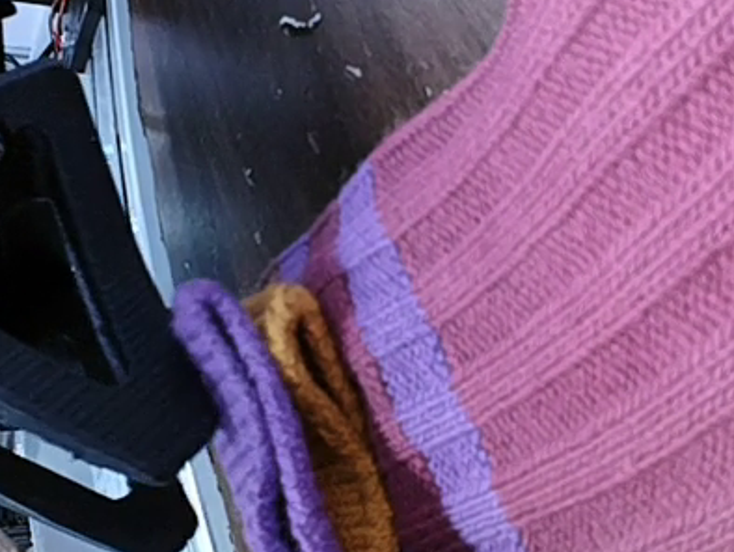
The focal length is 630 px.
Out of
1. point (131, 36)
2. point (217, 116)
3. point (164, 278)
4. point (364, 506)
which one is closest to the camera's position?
point (364, 506)

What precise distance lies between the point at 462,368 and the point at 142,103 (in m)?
0.19

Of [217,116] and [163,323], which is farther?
[217,116]

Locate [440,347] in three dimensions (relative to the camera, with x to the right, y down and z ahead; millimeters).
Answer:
(9, 9, 78)

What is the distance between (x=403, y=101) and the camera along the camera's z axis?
0.10 m

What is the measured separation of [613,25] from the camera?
2.23 inches

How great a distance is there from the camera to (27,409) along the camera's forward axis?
0.08m

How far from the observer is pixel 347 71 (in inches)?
4.37

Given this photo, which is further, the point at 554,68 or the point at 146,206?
the point at 146,206

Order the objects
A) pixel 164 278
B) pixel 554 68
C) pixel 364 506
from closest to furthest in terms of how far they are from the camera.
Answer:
pixel 554 68 < pixel 364 506 < pixel 164 278

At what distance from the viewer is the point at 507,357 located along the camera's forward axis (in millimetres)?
70

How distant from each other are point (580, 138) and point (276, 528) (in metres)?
0.06

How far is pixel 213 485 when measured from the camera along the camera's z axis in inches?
6.57

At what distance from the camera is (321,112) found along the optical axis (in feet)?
0.39

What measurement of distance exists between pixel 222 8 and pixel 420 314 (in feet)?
0.40

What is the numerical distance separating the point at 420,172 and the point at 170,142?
0.430 feet

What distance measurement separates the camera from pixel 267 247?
0.442 feet

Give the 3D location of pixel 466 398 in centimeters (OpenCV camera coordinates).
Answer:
(1.2, 1.5, 7.5)

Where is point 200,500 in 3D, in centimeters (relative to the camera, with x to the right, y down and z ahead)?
(-4.7, 6.4, 16.8)

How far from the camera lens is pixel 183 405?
87 millimetres

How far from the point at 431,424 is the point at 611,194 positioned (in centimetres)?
3.7

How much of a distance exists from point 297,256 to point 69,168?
41mm
